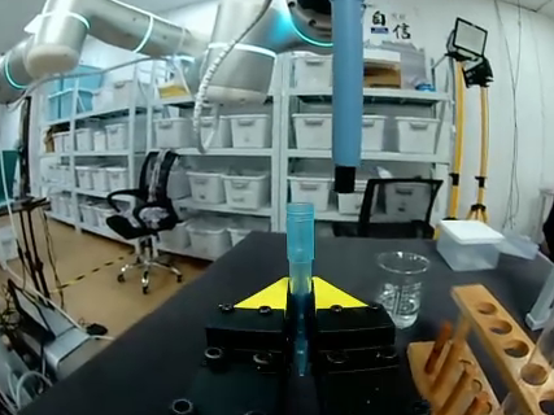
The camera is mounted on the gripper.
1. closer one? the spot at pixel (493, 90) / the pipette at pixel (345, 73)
pipette at pixel (345, 73)
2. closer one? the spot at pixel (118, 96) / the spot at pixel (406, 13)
spot at pixel (406, 13)
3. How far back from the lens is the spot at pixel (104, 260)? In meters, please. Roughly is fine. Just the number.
2.1
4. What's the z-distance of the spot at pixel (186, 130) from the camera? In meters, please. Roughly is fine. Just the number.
2.0
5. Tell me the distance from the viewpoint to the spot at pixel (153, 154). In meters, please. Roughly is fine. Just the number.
1.9
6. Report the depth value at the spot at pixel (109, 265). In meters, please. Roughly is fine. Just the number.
2.0
